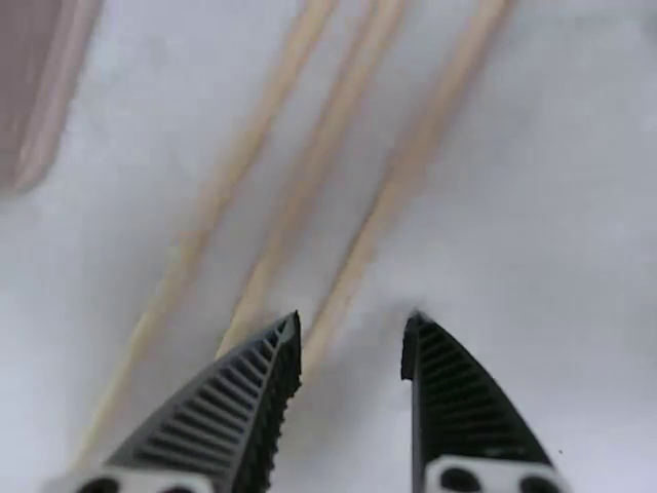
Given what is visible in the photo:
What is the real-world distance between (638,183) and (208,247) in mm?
124

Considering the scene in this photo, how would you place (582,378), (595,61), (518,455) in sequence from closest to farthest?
(518,455) < (595,61) < (582,378)

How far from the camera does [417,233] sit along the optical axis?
135 millimetres

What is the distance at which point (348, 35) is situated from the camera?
0.12 m

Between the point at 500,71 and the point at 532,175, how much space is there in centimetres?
2.9

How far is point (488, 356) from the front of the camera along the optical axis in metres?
0.15

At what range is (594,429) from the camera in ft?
0.50

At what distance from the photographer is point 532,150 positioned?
0.409ft

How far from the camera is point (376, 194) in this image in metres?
0.13

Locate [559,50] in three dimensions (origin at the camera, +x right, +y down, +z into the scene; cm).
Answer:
(5.8, -4.9, 11.7)

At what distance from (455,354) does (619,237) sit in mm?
62

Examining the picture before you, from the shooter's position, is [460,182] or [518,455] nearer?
[518,455]

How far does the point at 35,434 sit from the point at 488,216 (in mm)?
184

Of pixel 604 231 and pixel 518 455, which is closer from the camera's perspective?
pixel 518 455

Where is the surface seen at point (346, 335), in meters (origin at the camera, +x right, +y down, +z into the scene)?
(0.005, 0.028, 0.149)

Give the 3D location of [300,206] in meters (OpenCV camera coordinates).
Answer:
(-0.009, -0.012, 0.138)

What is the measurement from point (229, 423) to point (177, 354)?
0.252 ft

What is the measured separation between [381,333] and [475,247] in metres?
0.04

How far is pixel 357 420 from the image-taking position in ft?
0.52

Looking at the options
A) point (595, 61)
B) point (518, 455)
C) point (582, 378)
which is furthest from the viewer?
point (582, 378)

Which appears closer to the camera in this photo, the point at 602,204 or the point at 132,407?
the point at 602,204

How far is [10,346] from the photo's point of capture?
0.540 ft

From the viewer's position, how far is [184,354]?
0.16 metres
